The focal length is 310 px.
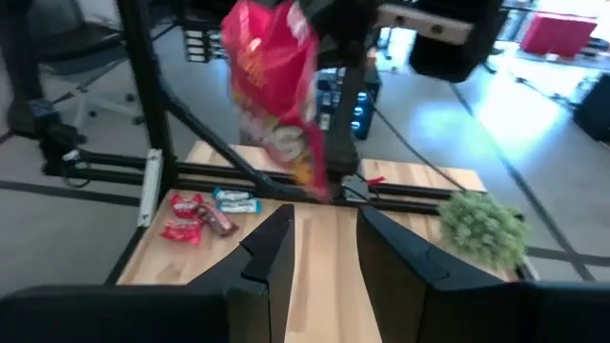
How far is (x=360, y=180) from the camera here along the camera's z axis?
2.405 feet

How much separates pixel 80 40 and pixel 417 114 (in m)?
2.735

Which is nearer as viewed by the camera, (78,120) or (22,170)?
(22,170)

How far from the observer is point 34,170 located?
187.1 cm

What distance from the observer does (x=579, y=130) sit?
3.011 m

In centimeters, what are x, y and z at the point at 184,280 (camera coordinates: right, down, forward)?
(-20.3, 19.0, 52.4)

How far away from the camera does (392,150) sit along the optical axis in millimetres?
2417

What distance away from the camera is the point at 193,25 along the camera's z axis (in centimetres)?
159.9

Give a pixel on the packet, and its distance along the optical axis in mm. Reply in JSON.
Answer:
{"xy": [272, 71], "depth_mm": 95}

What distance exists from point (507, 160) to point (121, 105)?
3115 millimetres

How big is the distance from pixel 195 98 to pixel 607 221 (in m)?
3.098

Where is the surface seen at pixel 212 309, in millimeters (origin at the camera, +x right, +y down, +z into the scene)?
(-10, 15, 34)

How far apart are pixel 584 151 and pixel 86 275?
12.345ft

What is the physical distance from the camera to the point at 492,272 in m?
0.534

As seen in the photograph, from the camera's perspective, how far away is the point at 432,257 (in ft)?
0.228

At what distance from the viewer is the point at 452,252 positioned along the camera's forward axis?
0.552 metres

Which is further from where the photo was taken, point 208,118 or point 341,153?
point 208,118

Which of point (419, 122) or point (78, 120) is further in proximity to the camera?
point (419, 122)
